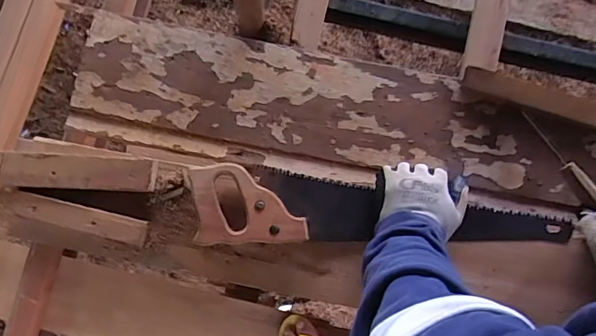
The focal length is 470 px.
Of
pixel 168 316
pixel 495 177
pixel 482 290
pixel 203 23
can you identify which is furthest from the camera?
pixel 203 23

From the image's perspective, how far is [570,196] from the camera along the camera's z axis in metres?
0.673

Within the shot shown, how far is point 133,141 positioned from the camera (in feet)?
2.258

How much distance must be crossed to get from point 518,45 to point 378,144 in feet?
3.179

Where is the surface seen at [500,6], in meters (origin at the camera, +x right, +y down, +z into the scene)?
(0.590, -0.469, 1.371)

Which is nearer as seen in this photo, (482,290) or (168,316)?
(482,290)

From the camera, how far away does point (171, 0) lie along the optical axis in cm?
238.5

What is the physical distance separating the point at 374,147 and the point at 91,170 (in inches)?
15.24

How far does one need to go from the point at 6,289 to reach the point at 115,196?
887 millimetres

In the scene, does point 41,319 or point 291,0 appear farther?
point 41,319

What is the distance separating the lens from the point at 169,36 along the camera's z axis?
700 mm

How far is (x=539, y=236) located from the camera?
2.064 feet

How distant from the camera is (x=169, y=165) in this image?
0.638 meters

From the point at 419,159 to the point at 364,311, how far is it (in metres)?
0.364

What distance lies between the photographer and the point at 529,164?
2.237 ft

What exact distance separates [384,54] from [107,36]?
5.918 ft

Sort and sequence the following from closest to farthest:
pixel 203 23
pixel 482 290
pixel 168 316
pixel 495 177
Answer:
pixel 482 290 → pixel 495 177 → pixel 168 316 → pixel 203 23

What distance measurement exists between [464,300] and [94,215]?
1.595 ft

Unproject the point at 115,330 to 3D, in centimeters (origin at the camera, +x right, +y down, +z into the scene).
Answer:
(-47.2, 42.0, 122.1)

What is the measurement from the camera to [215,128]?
68.7cm

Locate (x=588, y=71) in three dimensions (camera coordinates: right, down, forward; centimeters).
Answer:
(88.5, -29.2, 143.6)

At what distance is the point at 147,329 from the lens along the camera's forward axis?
3.976ft

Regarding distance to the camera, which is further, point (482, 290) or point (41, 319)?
point (41, 319)
